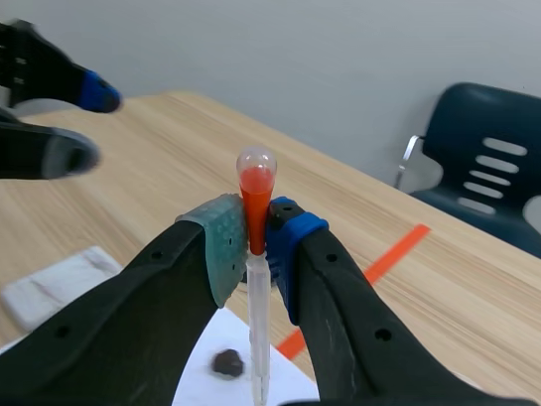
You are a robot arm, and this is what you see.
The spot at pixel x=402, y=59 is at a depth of 1088 mm.
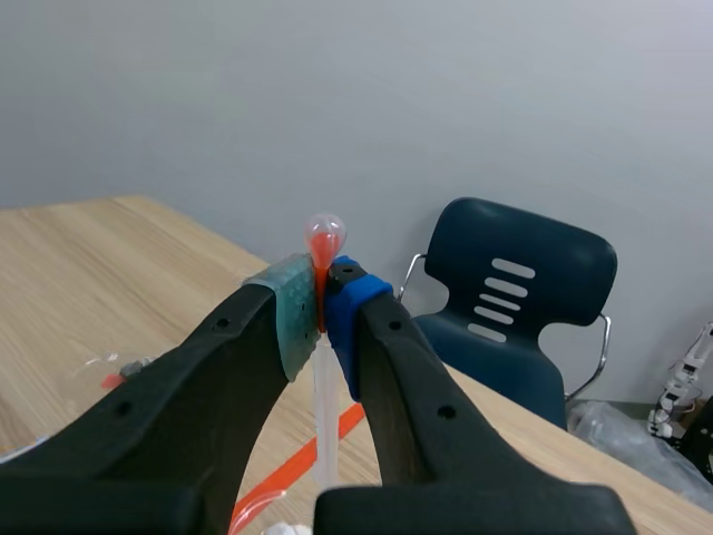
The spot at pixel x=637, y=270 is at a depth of 1261 mm.
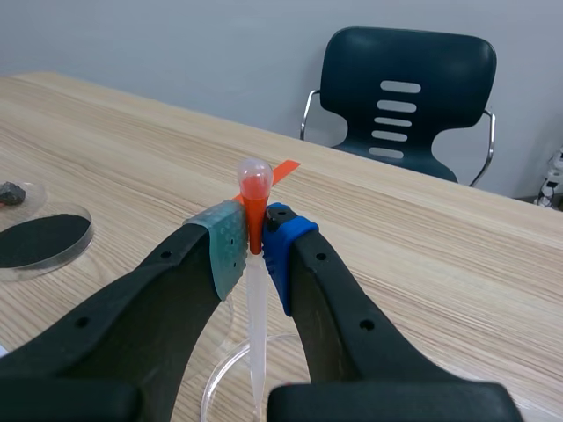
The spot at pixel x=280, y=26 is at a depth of 958 mm.
